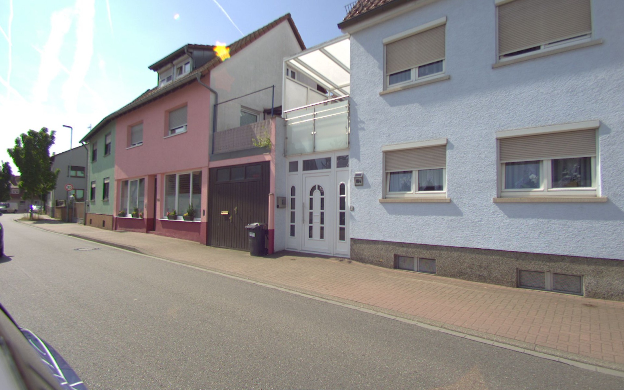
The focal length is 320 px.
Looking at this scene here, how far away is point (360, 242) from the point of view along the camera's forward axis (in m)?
8.12

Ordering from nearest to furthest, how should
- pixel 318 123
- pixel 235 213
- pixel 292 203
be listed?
pixel 318 123 < pixel 292 203 < pixel 235 213

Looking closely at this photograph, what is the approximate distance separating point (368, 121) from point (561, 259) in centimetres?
475

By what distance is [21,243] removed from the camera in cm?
1145

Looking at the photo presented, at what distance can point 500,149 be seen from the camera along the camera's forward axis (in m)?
6.23

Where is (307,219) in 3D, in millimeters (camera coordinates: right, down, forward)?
(20, 709, 9398)

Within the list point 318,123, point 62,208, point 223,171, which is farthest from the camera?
point 62,208

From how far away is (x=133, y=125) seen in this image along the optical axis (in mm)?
16959

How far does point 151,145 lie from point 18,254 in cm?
712

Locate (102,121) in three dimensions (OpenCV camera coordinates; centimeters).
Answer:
(-1139, -393, 1804)

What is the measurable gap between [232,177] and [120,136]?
1020cm

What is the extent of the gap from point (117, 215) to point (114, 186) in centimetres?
161

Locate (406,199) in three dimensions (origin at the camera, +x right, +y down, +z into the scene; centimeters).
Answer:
(224, 11, 735)

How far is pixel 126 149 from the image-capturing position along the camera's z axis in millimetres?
16888

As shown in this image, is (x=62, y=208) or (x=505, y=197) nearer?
(x=505, y=197)

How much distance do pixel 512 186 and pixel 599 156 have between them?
138cm

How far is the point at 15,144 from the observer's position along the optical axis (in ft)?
99.7

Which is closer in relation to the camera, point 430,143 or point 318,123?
point 430,143

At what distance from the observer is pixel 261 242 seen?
9343mm

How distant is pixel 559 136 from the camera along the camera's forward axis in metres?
5.73

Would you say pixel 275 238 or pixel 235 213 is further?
pixel 235 213

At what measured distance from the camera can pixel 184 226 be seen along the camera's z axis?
1285 cm

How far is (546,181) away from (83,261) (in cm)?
1055
